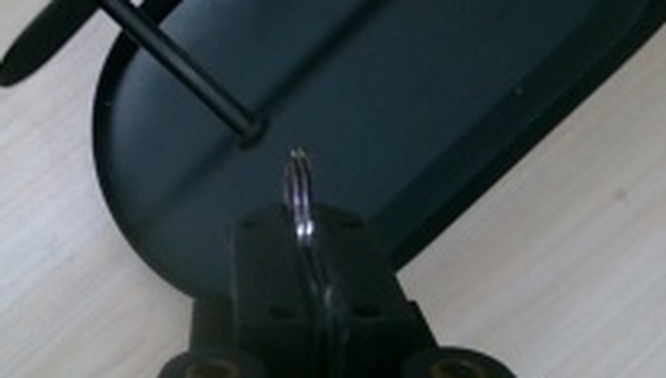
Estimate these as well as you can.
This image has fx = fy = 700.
Query: What distance is there between the surface at (408, 254) and the surface at (148, 283), in centimetres? Number only.
Result: 11.7
Query: What distance is there between the surface at (577, 177) and the surface at (424, 88), in centimetres? Number only.
Result: 8.3
Query: What distance is there between the surface at (62, 184) and the surface at (196, 277), in centimetres? Number only.
Result: 7.3
Query: Estimate depth: the surface at (196, 277). (in centimetres) Number only.
Result: 30.5
